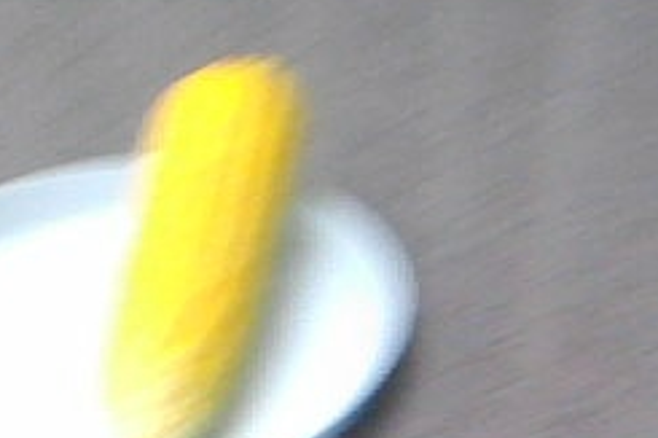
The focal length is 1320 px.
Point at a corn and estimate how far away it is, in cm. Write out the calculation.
Pixel: (221, 146)
Endpoints: (127, 263), (268, 285)
Size in pixels = sqrt((268 - 127)^2 + (285 - 263)^2) = 143 px
True size ≈ 4.7 cm
Depth = focal length * true size / size in pixels = 1320 * 4.7 / 143 = 43.4 cm
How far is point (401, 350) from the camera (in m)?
0.473
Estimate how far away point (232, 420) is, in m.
0.436
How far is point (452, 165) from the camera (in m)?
0.574
